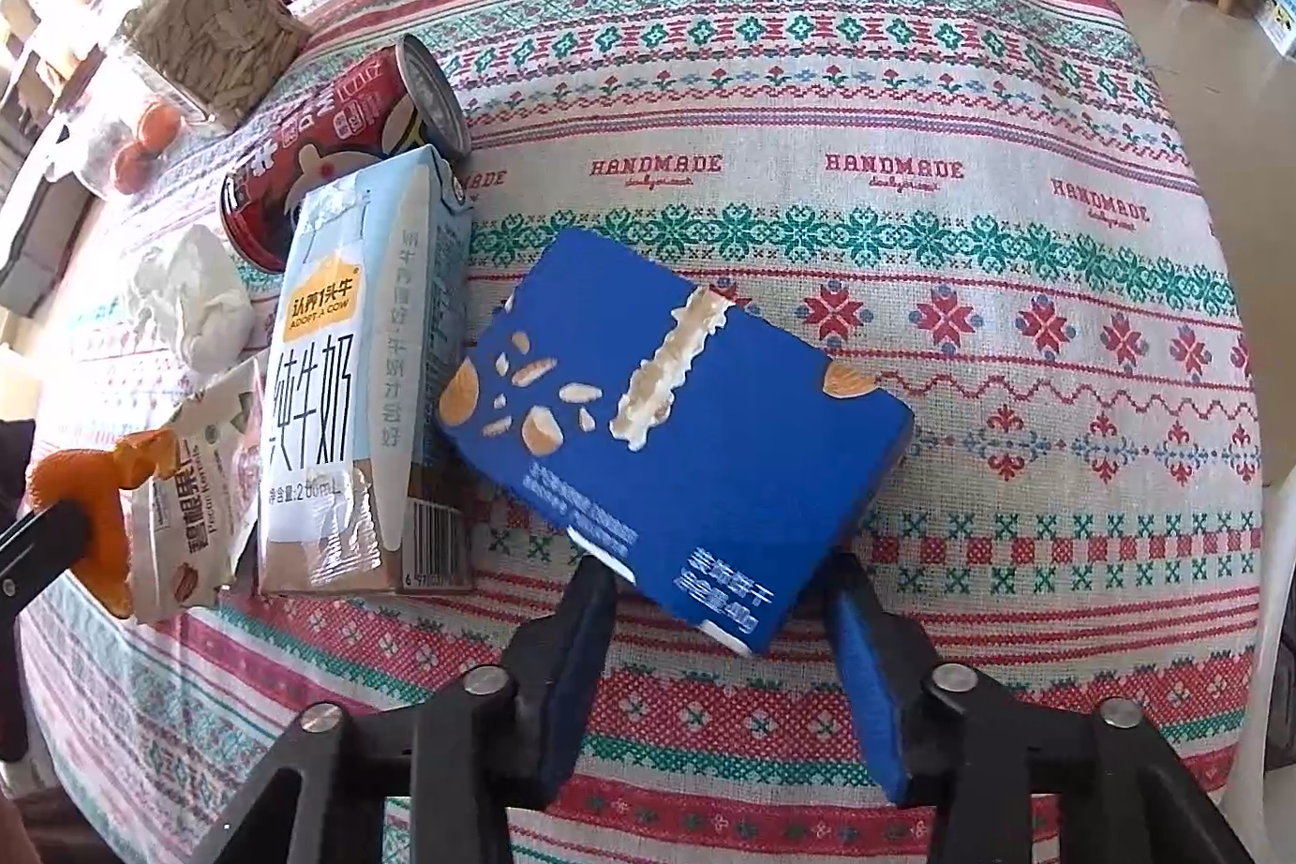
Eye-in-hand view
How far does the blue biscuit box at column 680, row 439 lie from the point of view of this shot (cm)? 11.0 centimeters
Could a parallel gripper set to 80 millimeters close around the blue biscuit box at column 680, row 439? Yes
